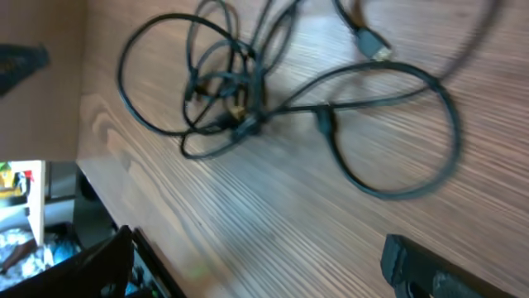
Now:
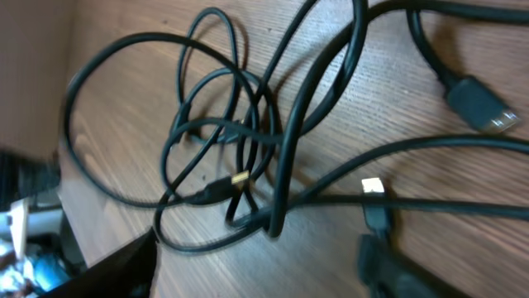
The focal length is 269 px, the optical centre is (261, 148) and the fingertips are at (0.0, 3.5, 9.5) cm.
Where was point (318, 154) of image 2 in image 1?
[286, 90]
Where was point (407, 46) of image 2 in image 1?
[335, 13]
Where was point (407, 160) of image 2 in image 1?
[338, 85]
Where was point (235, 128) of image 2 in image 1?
[232, 78]
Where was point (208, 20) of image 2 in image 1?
[208, 6]
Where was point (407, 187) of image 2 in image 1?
[339, 101]
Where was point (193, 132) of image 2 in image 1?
[201, 92]
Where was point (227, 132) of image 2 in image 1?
[227, 87]
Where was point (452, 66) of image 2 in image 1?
[358, 23]
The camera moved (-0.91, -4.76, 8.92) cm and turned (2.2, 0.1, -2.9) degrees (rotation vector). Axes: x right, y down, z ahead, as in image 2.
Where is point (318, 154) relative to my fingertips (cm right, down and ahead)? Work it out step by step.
In image 1: (286, 90)
Lens distortion: small
With the camera's turn undone = (286, 90) rotated by (-2.2, -0.1, 2.9) degrees = (288, 102)
Parallax in y = 102 − 154 = -52 px
Pixels from centre = 102 − 148 = -46 px
Depth = (focal length × move down − pixels from centre × move ahead) ÷ parallax = (269 × (-4.76) − (-46) × 8.92) ÷ (-52) = (-1280.44 − (-410.32)) ÷ (-52) = -870.12 ÷ (-52) = 16.7 cm
Right of the camera = (x − centre x) × depth ÷ focal length = (318 − 261) × 16.7 ÷ 269 = 3.5 cm
Down from the camera = (y − centre y) × depth ÷ focal length = (154 − 148) × 16.7 ÷ 269 = 0.4 cm
Offset = (right, down, depth) − fingertips = (3.5, 0.4, 16.7) − (0.0, 3.5, 9.5) = (3.5, -3.1, 7.2) cm
Is that point where the fingertips would close? no
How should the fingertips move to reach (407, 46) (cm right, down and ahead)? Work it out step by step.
In image 1: (335, 13)
Lens distortion: small
With the camera's turn undone = (335, 13) rotated by (-2.2, -0.1, 2.9) degrees = (340, 30)
Parallax in x = 340 − 407 = -67 px
Pixels from centre = 340 − 261 = 79 px
Depth = (focal length × move right − pixels from centre × move ahead) ÷ parallax = (269 × (-0.91) − 79 × 8.92) ÷ (-67) = (-244.79 − 704.68) ÷ (-67) = -949.47 ÷ (-67) = 14.2 cm
Right of the camera = (x − centre x) × depth ÷ focal length = (407 − 261) × 14.2 ÷ 269 = 7.7 cm
Down from the camera = (y − centre y) × depth ÷ focal length = (46 − 148) × 14.2 ÷ 269 = -5.4 cm
Offset = (right, down, depth) − fingertips = (7.7, -5.4, 14.2) − (0.0, 3.5, 9.5) = (7.7, -8.9, 4.7) cm
Is that point where the fingertips would close? no
